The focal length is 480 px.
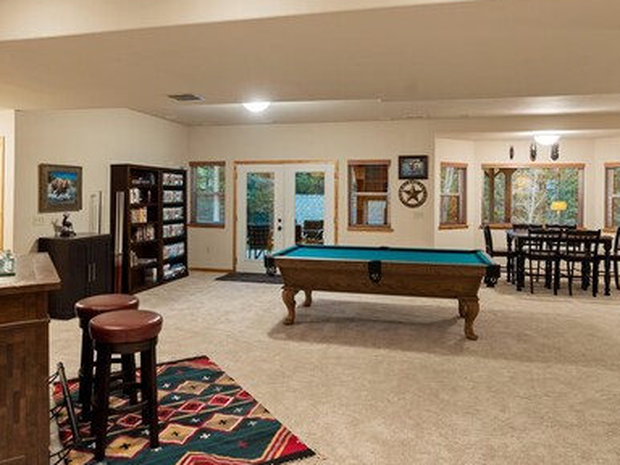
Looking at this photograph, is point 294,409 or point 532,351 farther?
point 532,351

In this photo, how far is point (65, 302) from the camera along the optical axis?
5.87 meters

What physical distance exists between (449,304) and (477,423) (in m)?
3.40

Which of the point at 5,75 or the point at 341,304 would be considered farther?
the point at 341,304

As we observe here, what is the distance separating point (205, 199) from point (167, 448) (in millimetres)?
6874

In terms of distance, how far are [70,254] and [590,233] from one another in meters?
7.48

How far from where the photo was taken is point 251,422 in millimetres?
3354

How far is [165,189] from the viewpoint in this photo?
8.40m

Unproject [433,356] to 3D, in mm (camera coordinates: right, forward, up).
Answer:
(1164, 4670, -1150)

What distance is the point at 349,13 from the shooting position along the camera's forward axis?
2.41 meters

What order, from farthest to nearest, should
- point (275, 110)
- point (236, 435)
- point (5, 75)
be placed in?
point (275, 110) → point (5, 75) → point (236, 435)

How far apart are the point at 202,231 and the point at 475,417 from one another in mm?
6912

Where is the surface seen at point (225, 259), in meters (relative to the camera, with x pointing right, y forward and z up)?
(-1.63, 9.31, -0.49)

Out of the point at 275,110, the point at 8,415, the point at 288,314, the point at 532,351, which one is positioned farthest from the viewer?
the point at 275,110

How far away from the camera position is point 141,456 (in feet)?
9.56

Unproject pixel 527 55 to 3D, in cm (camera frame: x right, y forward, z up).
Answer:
(149, 323, 122)

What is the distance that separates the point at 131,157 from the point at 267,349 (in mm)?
4367

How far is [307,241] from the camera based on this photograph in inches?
353

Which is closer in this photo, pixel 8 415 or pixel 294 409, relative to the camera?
pixel 8 415

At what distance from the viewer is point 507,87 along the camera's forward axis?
14.3 ft

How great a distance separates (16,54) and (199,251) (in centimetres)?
646

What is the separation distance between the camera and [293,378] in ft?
13.5

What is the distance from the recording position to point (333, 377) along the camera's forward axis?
416 centimetres
